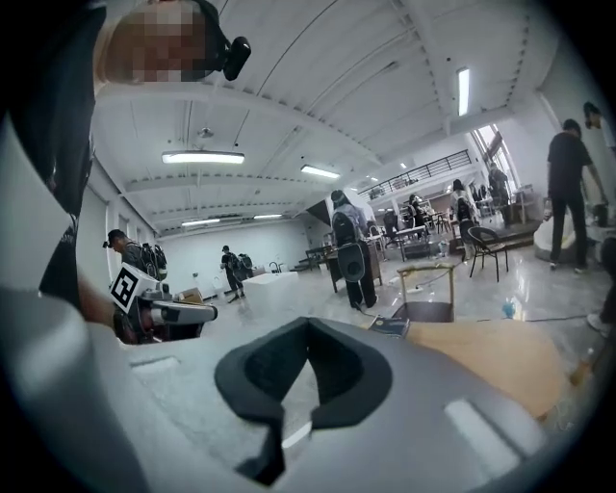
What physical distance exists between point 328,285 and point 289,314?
1309mm

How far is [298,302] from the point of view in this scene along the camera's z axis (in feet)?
8.825

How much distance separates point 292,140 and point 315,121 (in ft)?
1.845

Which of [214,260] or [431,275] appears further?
[214,260]

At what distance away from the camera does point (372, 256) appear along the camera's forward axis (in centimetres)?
237.2

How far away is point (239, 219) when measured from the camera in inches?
182.51

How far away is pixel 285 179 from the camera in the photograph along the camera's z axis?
12.144ft

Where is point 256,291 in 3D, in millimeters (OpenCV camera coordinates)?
(-1028, 889, 2663)

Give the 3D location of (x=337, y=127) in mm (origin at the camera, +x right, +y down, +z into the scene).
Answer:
(496, -2095, 2135)

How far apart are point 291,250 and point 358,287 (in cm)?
347.4

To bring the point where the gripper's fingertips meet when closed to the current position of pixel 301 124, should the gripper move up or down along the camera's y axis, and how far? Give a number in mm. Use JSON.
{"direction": "up", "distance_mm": 1823}

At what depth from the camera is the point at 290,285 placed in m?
2.760

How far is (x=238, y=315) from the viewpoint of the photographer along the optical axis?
2661 mm

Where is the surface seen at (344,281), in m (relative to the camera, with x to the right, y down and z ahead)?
(0.809, 0.840, 3.275)

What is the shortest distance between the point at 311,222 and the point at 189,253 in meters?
4.427

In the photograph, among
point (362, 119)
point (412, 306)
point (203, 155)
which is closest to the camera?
point (412, 306)

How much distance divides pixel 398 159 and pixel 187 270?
7.112m

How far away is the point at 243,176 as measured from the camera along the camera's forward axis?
2974 millimetres

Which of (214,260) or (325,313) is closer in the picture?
(325,313)

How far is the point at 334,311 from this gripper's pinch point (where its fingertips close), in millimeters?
2127

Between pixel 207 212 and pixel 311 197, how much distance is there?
3527 millimetres

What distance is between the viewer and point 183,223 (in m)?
3.524

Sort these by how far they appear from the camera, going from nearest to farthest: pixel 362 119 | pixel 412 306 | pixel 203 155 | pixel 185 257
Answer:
pixel 412 306, pixel 203 155, pixel 362 119, pixel 185 257

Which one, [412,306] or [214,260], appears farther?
[214,260]

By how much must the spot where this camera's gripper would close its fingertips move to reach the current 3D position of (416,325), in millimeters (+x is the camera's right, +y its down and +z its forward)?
(575, 374, 504)

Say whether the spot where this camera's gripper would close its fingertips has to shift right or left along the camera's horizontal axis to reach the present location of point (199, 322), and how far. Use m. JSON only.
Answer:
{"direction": "left", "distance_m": 0.166}

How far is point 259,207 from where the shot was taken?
4.766 metres
